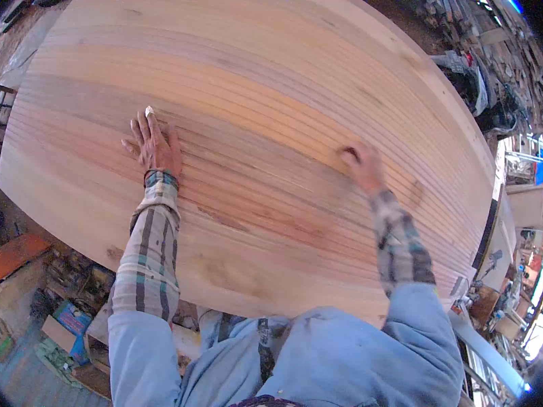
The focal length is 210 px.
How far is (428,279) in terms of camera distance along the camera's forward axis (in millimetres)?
297

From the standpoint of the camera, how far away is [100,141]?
0.345 m

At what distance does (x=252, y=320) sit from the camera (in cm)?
46.8

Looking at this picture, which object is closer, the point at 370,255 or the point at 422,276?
the point at 422,276

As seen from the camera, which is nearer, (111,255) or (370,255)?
(111,255)

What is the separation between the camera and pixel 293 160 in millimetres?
456

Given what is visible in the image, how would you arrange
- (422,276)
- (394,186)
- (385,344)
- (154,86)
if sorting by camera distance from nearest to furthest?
1. (385,344)
2. (422,276)
3. (154,86)
4. (394,186)

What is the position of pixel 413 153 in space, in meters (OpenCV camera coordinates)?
(0.435, -0.153, 0.517)

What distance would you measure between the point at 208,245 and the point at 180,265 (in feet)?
0.300

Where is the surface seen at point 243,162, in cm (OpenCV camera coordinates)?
(-5.9, -8.6, 43.2)

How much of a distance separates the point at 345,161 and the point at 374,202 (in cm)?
12.6

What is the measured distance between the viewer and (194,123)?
0.393 meters

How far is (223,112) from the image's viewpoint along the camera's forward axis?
40.3 centimetres

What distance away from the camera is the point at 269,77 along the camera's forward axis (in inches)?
16.27

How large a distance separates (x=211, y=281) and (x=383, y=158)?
1.776 ft

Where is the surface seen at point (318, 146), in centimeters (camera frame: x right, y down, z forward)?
(11.0, -13.2, 46.2)

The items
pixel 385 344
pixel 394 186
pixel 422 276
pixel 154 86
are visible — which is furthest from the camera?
pixel 394 186

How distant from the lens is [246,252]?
464 mm

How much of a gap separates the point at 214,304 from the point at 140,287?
0.927 feet

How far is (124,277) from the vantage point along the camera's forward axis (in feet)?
0.749

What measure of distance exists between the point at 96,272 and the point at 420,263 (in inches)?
28.28

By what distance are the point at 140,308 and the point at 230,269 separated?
26.5cm

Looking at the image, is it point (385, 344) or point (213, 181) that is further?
point (213, 181)
